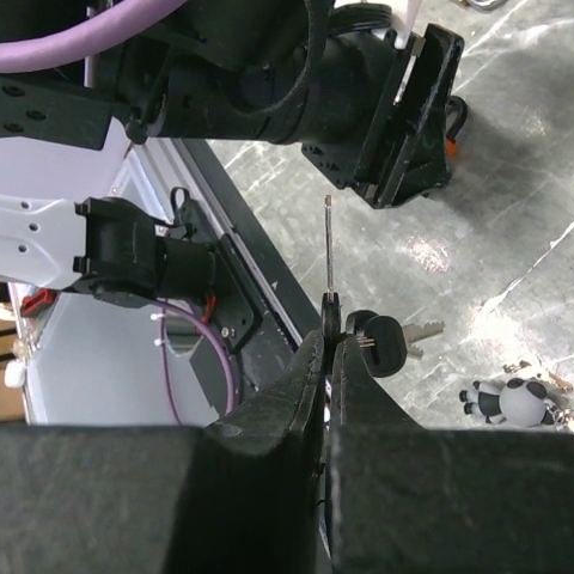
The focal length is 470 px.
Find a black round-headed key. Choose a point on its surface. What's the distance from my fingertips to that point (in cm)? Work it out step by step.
Where the fingertips would meet: at (332, 342), depth: about 14.9 cm
Black round-headed key: at (379, 334), depth: about 17.0 cm
Forward = object depth - fingertip depth = 17.0 - 14.9 = 2.1 cm
Right of the fingertips: about 1.6 cm
Down from the fingertips: about -0.1 cm
Straight-line distance = sqrt(forward^2 + right^2 + down^2) = sqrt(2.1^2 + 1.6^2 + (-0.1)^2) = 2.6 cm
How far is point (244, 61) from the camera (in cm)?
17.3
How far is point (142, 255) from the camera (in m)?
0.411
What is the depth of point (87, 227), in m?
0.384
